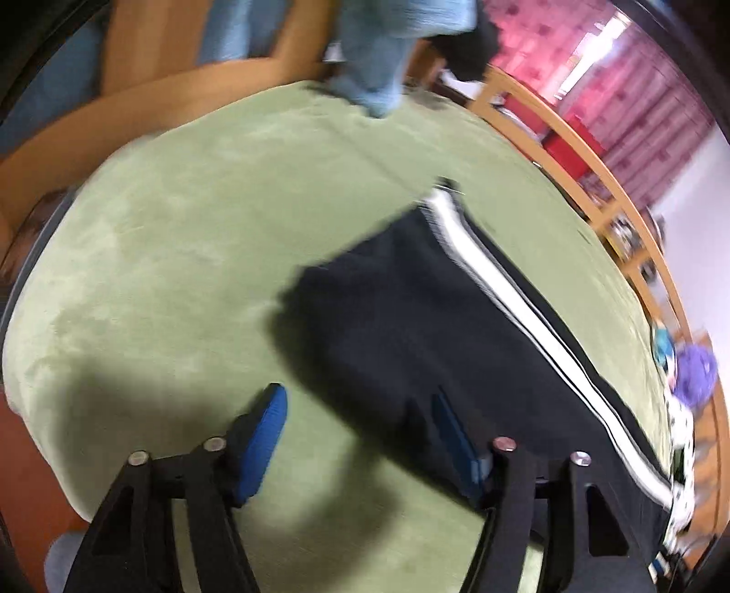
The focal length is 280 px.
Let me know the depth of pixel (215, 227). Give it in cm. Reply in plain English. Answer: The z-distance from the camera to pixel (215, 227) is 15.5 centimeters.
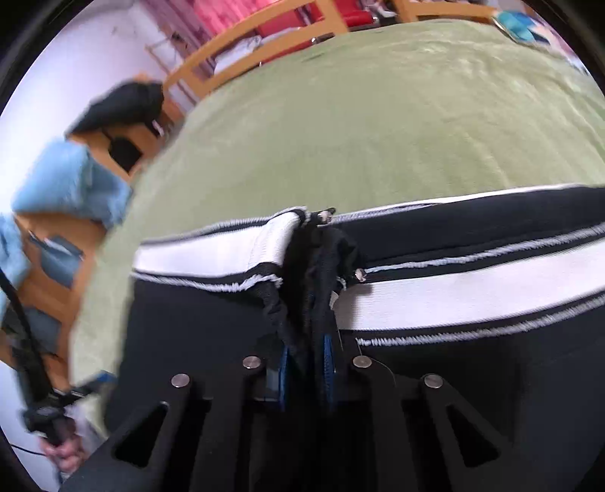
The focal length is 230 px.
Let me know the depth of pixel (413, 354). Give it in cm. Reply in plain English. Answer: The z-distance from the camera to pixel (413, 354) is 10.5 centimeters.
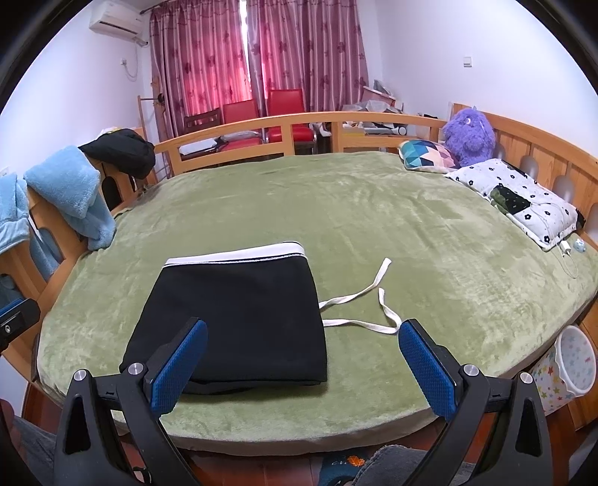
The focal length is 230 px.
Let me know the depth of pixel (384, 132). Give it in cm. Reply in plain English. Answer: The z-distance from the camera to pixel (384, 132) is 191.1 centimeters.
